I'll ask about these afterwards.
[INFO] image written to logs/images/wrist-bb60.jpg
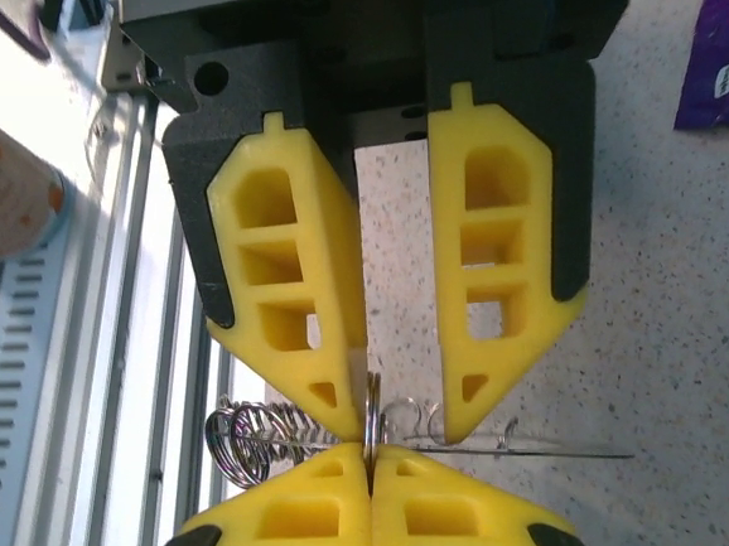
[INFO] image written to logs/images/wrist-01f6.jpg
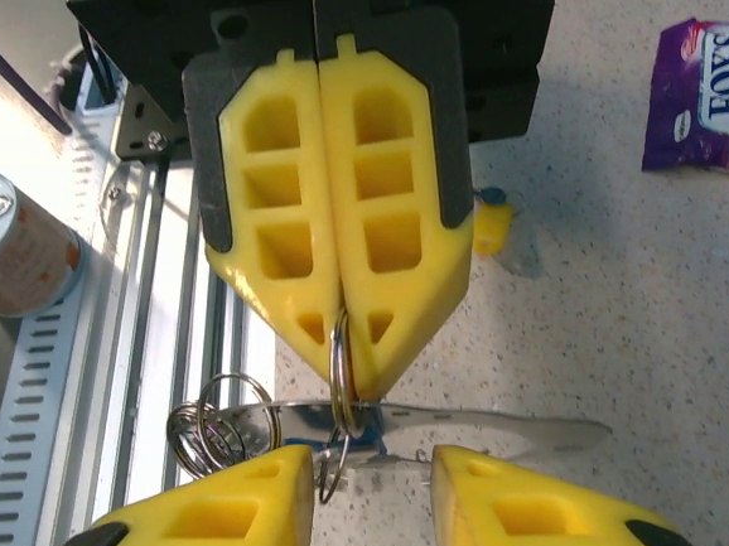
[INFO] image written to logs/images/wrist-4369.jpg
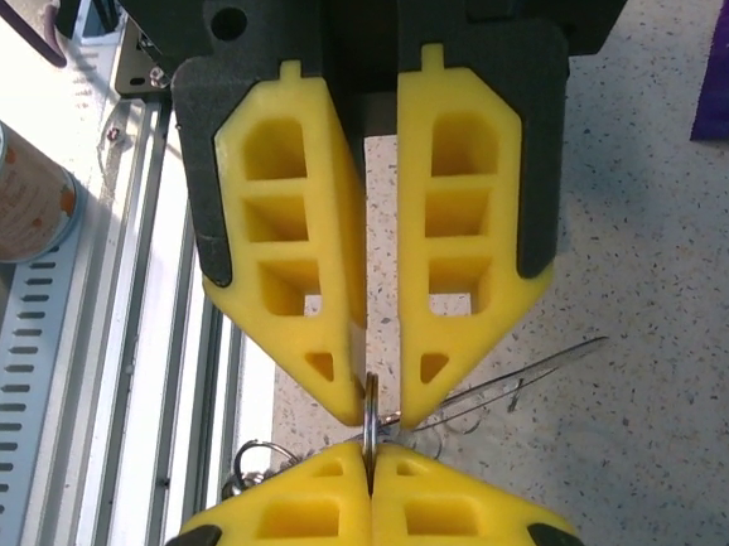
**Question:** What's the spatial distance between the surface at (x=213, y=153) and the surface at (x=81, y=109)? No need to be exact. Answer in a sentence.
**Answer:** A string stretched from the surface at (x=213, y=153) to the surface at (x=81, y=109) would measure 33 cm.

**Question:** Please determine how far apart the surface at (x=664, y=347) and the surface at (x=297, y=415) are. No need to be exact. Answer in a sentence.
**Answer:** As the crow flies, the surface at (x=664, y=347) to the surface at (x=297, y=415) is 20 cm.

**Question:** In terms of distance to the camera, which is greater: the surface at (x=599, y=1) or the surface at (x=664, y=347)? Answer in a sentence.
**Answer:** In this photo, of the surface at (x=599, y=1) and the surface at (x=664, y=347), the more distant one is the surface at (x=664, y=347).

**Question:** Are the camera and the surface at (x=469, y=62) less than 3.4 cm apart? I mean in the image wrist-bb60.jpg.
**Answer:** nope

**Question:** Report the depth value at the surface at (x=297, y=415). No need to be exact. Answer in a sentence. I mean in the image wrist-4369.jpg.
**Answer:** The image puts the surface at (x=297, y=415) at a depth of 27 cm.

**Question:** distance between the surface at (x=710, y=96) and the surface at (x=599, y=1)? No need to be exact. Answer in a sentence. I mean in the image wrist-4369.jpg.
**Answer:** The vector from the surface at (x=710, y=96) to the surface at (x=599, y=1) has a length of 28 cm.

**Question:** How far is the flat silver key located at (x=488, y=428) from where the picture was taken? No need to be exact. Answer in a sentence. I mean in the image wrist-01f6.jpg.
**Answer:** Seen from the camera, the flat silver key located at (x=488, y=428) lies at a depth of 27 cm.

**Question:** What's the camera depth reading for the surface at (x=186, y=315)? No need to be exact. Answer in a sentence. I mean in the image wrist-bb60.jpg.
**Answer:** The distance between the lens and the surface at (x=186, y=315) is 30 cm.

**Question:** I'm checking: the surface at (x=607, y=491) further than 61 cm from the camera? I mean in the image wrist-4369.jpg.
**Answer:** nope

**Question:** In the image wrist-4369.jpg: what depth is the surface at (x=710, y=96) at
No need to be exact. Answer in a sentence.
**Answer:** The range from the camera to the surface at (x=710, y=96) is 31 cm.

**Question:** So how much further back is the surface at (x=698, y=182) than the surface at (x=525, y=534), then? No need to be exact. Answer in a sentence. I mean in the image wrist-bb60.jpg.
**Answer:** The camera's distance to the surface at (x=698, y=182) is greater than its distance to the surface at (x=525, y=534) by 24 cm.

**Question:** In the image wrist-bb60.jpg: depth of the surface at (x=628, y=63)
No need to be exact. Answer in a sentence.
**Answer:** Along the camera's viewing axis, the surface at (x=628, y=63) is 33 cm out.

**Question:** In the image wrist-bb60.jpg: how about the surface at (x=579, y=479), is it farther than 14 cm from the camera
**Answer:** yep

